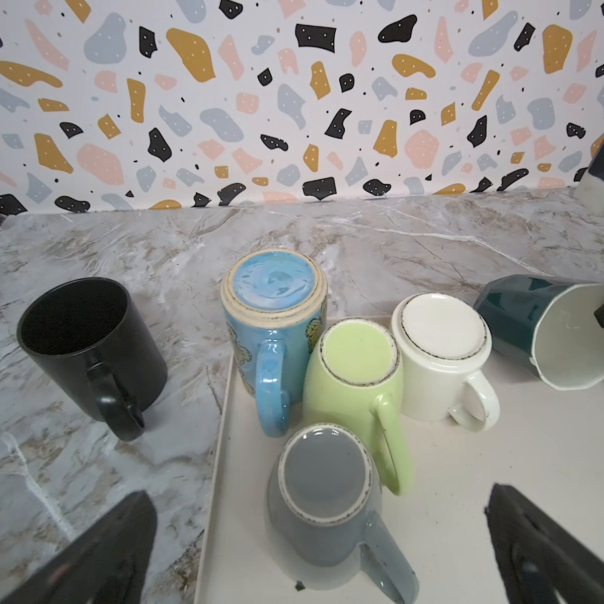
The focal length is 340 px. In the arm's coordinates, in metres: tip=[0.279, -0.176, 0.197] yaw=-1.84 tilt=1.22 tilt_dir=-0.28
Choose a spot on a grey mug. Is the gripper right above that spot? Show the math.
Grey mug: at (330, 539)
Spot straight below the gripper: (313, 587)
Error right in the image: about 0.008 m
Error up in the image: about 0.014 m
Image right, in the arm's axes = (cos(yaw), sin(yaw)) = (cos(-1.84), sin(-1.84)) = (-0.266, -0.964)
Image up, in the arm's axes = (-sin(yaw), cos(yaw)) = (0.964, -0.266)
Move = error right * image right + error up * image up = 0.008 * (-0.266, -0.964) + 0.014 * (0.964, -0.266) = (0.011, -0.011) m
Goal = tip + move = (0.279, -0.176) + (0.011, -0.011) = (0.290, -0.187) m
Length of the move = sqrt(0.011^2 + (-0.011)^2) = 0.016 m
Lined up (within 0.02 m)? 0.016 < 0.02, so yes
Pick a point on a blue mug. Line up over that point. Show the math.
Blue mug: at (273, 286)
Spot straight below the gripper: (313, 587)
Error right in the image: about -0.034 m
Error up in the image: about 0.162 m
Image right, in the arm's axes = (cos(yaw), sin(yaw)) = (cos(-1.84), sin(-1.84)) = (-0.266, -0.964)
Image up, in the arm's axes = (-sin(yaw), cos(yaw)) = (0.964, -0.266)
Move = error right * image right + error up * image up = -0.034 * (-0.266, -0.964) + 0.162 * (0.964, -0.266) = (0.165, -0.010) m
Goal = tip + move = (0.279, -0.176) + (0.165, -0.010) = (0.444, -0.186) m
Length of the move = sqrt(0.165^2 + (-0.010)^2) = 0.165 m
Lined up to begin with (within 0.02 m)? 0.165 >= 0.02, so no
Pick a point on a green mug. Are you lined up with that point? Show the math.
Green mug: at (353, 376)
Spot straight below the gripper: (313, 587)
Error right in the image: about 0.023 m
Error up in the image: about 0.096 m
Image right, in the arm's axes = (cos(yaw), sin(yaw)) = (cos(-1.84), sin(-1.84)) = (-0.266, -0.964)
Image up, in the arm's axes = (-sin(yaw), cos(yaw)) = (0.964, -0.266)
Move = error right * image right + error up * image up = 0.023 * (-0.266, -0.964) + 0.096 * (0.964, -0.266) = (0.086, -0.048) m
Goal = tip + move = (0.279, -0.176) + (0.086, -0.048) = (0.365, -0.224) m
Length of the move = sqrt(0.086^2 + (-0.048)^2) = 0.098 m
Lined up (within 0.02 m)? 0.098 >= 0.02, so no
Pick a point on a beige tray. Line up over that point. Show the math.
Beige tray: at (568, 445)
Spot straight below the gripper: (313, 587)
Error right in the image: about 0.225 m
Error up in the image: about 0.097 m
Image right, in the arm's axes = (cos(yaw), sin(yaw)) = (cos(-1.84), sin(-1.84)) = (-0.266, -0.964)
Image up, in the arm's axes = (-sin(yaw), cos(yaw)) = (0.964, -0.266)
Move = error right * image right + error up * image up = 0.225 * (-0.266, -0.964) + 0.097 * (0.964, -0.266) = (0.034, -0.243) m
Goal = tip + move = (0.279, -0.176) + (0.034, -0.243) = (0.313, -0.419) m
Length of the move = sqrt(0.034^2 + (-0.243)^2) = 0.245 m
Lined up to begin with (within 0.02 m)? 0.245 >= 0.02, so no
